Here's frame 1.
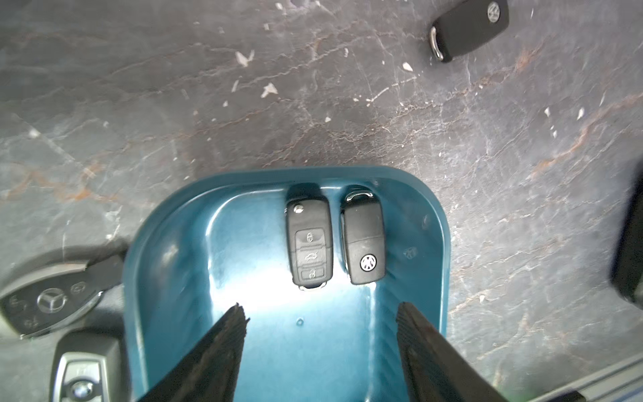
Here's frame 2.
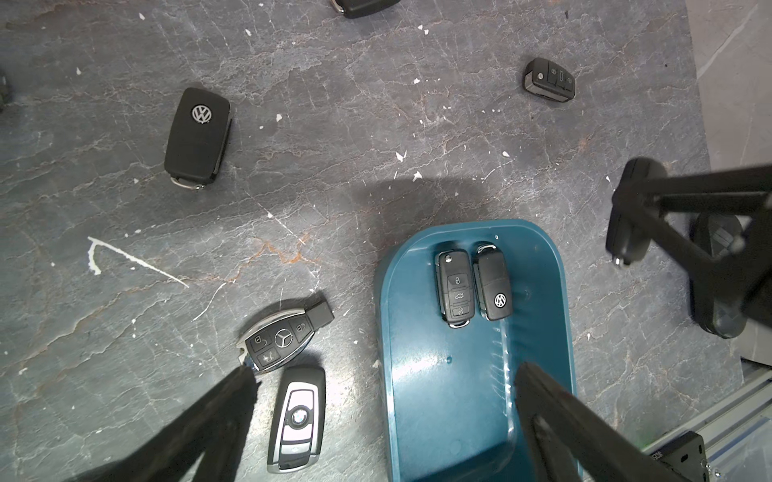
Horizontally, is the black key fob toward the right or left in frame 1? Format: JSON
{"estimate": "right"}

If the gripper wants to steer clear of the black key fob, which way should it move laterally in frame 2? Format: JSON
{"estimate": "right"}

